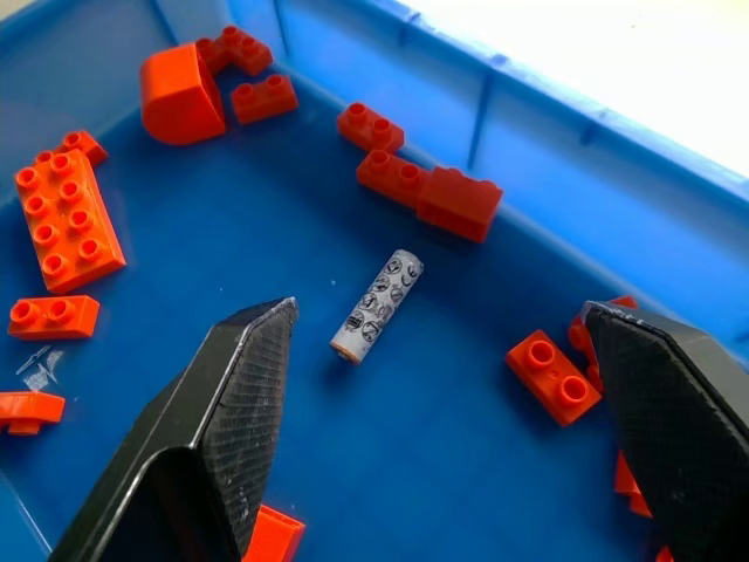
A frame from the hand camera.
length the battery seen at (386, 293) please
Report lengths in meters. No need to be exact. 0.05 meters.
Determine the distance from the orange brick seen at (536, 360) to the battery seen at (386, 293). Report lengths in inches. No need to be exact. 2 inches.
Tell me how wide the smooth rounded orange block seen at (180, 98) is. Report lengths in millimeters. 35 millimeters.
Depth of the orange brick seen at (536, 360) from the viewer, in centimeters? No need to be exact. 15 centimeters.
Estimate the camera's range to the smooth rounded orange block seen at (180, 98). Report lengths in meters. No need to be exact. 0.20 meters.
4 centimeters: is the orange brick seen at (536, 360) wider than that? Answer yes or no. No.
